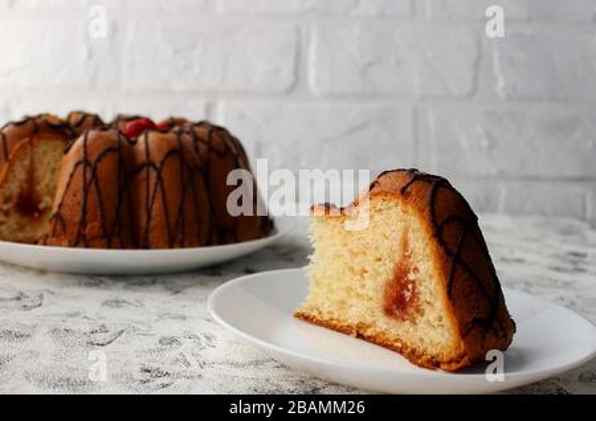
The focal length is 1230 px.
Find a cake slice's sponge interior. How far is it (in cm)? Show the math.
Pixel: (382, 283)
Endpoints: (321, 217), (449, 359)
Size in pixels = sqrt((449 - 321)**2 + (359 - 217)**2) = 191 px
Physical size ~ 9.4 cm
Depth = focal length * physical size / size in pixels = 1230 * 9.4 / 191 = 60.5 cm
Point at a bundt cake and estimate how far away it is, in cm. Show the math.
Pixel: (407, 273)
Endpoints: (314, 207), (507, 344)
Size in pixels = sqrt((507 - 314)**2 + (344 - 207)**2) = 237 px
Physical size ~ 11.4 cm
Depth = focal length * physical size / size in pixels = 1230 * 11.4 / 237 = 59.2 cm
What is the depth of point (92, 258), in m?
0.715
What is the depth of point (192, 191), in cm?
77.4
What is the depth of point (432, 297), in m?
0.578
